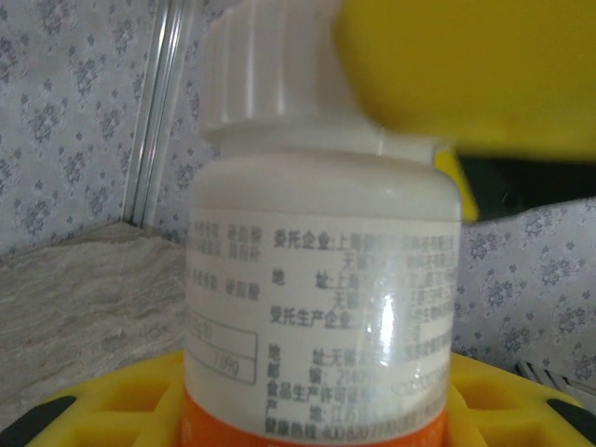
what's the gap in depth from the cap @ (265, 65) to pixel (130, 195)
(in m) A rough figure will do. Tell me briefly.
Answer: Pixel (130, 195) sits 0.62 metres further back.
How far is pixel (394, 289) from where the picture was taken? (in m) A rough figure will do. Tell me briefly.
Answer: The depth is 0.05 metres.
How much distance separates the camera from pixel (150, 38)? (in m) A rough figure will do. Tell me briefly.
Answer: Close to 0.59 metres.
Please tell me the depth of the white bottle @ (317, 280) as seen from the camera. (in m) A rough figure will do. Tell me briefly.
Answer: Roughly 0.05 metres.
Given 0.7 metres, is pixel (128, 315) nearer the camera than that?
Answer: yes
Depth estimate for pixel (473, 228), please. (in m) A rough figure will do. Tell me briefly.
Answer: Close to 0.58 metres.
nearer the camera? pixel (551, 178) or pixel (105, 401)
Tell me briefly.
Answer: Should be pixel (105, 401).
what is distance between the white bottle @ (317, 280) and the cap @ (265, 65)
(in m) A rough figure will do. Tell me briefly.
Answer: approx 0.03 metres
